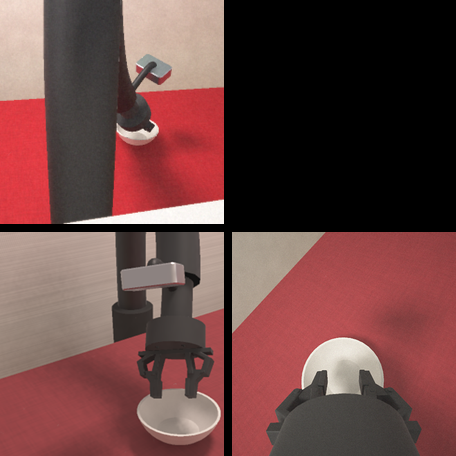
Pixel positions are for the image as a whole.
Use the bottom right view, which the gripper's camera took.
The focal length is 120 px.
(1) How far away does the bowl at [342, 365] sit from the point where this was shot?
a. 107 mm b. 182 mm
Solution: b
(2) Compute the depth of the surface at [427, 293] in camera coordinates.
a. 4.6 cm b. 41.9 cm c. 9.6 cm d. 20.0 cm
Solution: d
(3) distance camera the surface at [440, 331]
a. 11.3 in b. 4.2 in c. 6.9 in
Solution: c
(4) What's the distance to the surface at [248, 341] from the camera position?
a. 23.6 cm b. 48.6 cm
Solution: a
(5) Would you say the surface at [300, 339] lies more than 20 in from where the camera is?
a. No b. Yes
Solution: a
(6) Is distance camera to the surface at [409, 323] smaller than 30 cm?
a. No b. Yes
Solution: b
